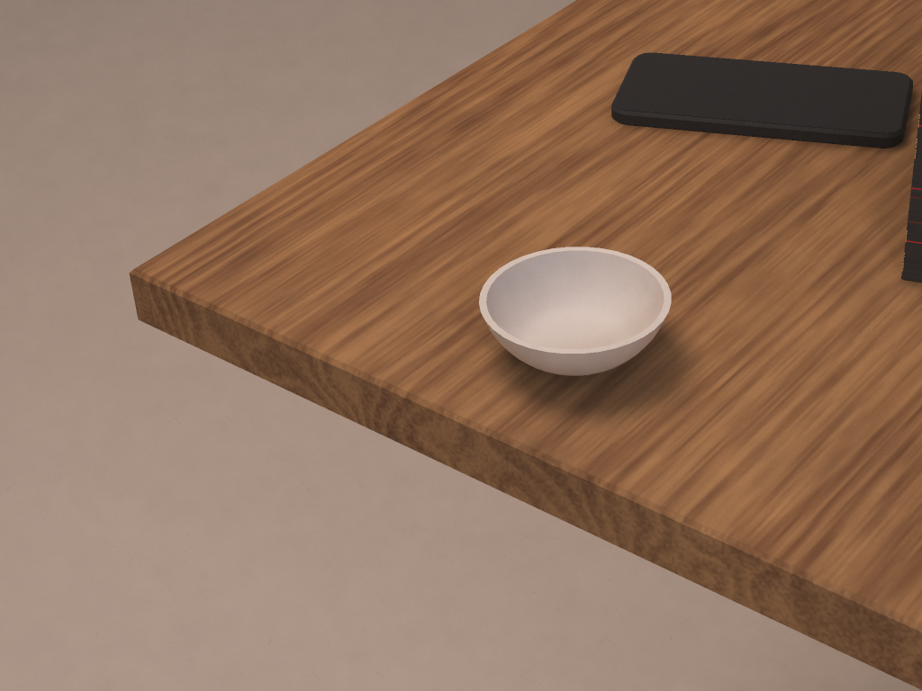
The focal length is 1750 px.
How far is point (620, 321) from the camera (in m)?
0.73
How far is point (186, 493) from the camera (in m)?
1.85
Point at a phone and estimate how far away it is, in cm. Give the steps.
Pixel: (765, 100)
Endpoints: (620, 85), (907, 111)
Size in pixels = sqrt((907 - 620)**2 + (111 - 85)**2) = 288 px
True size ~ 14.5 cm
Distance from the camera = focal length * true size / size in pixels = 1750 * 14.5 / 288 = 88.1 cm
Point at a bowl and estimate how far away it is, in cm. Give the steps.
Pixel: (575, 309)
Endpoints: (481, 311), (668, 311)
Size in pixels = 668 - 481 = 187 px
True size ~ 7.5 cm
Distance from the camera = focal length * true size / size in pixels = 1750 * 7.5 / 187 = 70.2 cm
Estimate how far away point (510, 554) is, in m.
1.74
